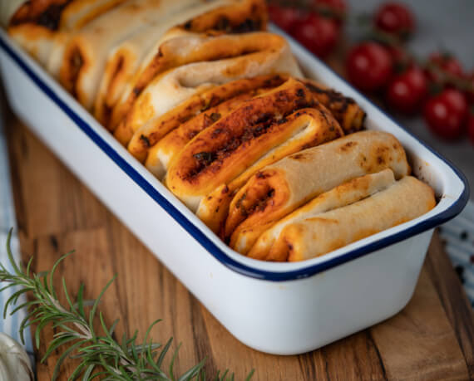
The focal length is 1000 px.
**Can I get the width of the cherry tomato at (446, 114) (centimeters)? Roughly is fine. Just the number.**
3

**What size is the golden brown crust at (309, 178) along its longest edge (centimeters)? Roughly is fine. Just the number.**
8

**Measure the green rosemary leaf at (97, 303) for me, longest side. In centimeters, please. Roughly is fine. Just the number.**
3

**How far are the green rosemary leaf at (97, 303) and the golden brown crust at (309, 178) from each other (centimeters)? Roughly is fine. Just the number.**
11

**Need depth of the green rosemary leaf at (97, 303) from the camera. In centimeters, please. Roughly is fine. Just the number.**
45

